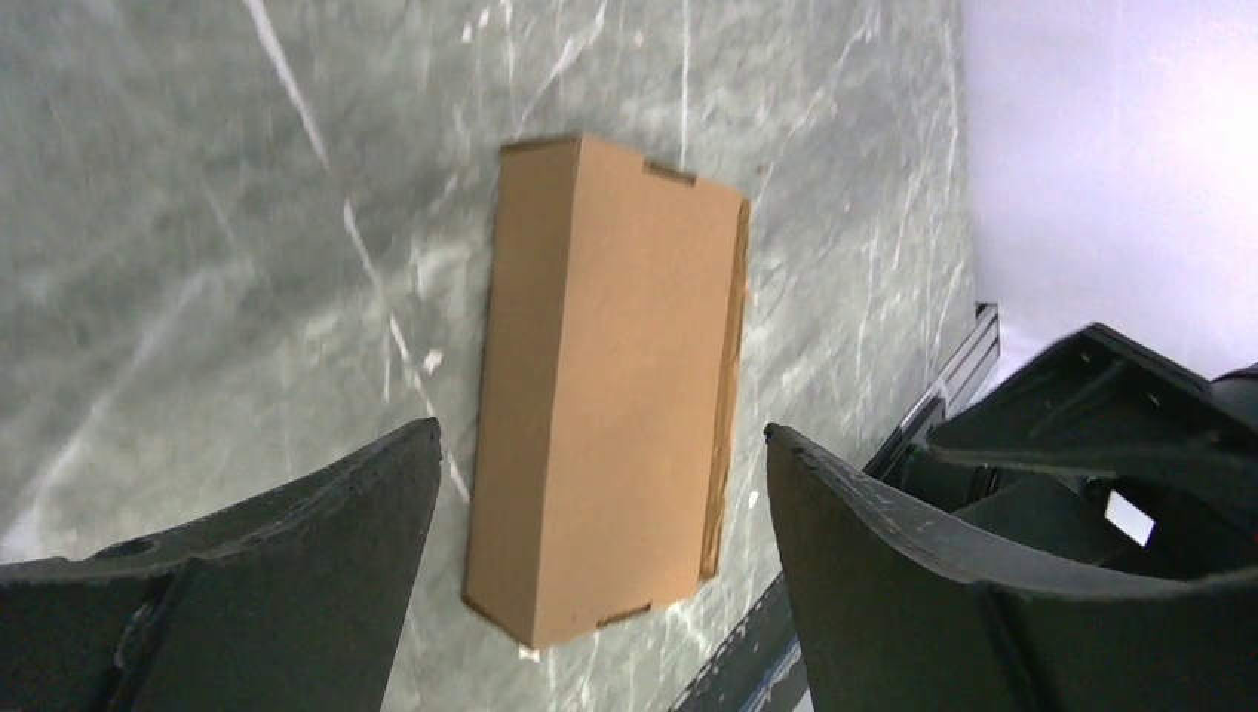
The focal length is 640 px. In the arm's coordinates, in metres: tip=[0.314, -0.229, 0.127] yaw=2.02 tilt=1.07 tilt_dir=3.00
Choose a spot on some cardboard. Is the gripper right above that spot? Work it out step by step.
Cardboard: pixel (617, 288)
Spot straight below the gripper: (384, 390)
Offset right in the picture ≈ 0.063 m
Offset up in the picture ≈ 0.038 m
Picture right, in the arm's axes = (cos(yaw), sin(yaw)) = (cos(2.02), sin(2.02)) = (-0.434, 0.901)
Picture up, in the arm's axes = (-sin(yaw), cos(yaw)) = (-0.901, -0.434)
Move = offset right × picture right + offset up × picture up = 0.063 × (-0.434, 0.901) + 0.038 × (-0.901, -0.434) = (-0.062, 0.040) m
New position = tip + move = (0.314, -0.229) + (-0.062, 0.040) = (0.252, -0.189) m
Distance to move = √((-0.062)² + 0.040²) = 0.074 m
Lined up (within 0.02 m)? 0.074 ≥ 0.02, so no
